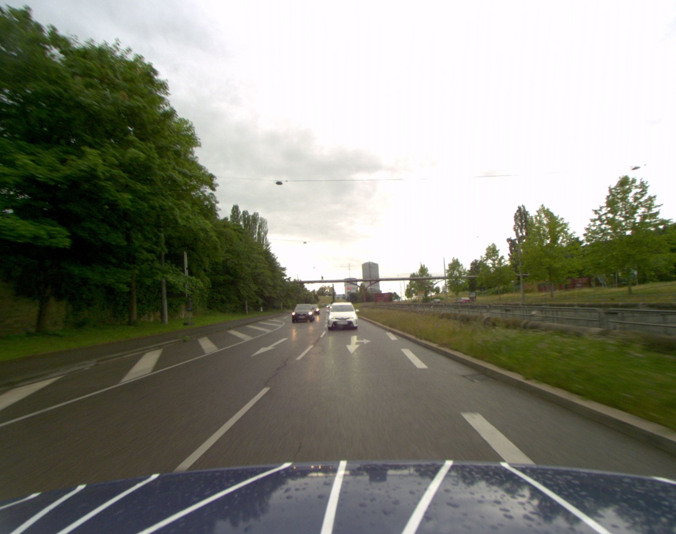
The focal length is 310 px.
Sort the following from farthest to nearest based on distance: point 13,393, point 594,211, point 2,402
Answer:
point 594,211, point 13,393, point 2,402

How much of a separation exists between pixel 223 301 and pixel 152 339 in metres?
25.2

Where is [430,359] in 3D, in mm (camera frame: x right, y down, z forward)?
(2703, 2688, 8797)

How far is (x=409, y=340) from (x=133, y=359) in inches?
388

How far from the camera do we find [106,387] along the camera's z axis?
266 inches

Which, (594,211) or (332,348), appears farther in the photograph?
(594,211)

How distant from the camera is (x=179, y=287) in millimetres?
19591

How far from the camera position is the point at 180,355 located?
36.1 ft

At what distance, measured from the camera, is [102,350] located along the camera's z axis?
38.2 ft

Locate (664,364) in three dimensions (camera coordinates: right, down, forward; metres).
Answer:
(5.20, 1.55, 4.74)

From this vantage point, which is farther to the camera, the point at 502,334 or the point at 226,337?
the point at 226,337

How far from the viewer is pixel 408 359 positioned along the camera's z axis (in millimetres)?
8899

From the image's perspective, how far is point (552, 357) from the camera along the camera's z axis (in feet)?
19.6

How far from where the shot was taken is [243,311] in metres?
45.3

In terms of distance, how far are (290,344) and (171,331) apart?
9.65m

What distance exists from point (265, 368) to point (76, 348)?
8444mm

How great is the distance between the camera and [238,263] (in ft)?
132

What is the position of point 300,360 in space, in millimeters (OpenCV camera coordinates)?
(-1095, 2763, 8950)

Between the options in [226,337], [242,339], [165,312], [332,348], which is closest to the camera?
[332,348]

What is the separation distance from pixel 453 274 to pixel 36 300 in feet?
253

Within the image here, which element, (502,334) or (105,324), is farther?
(105,324)

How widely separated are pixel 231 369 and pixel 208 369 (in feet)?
2.17

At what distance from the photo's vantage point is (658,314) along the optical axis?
52.8 ft
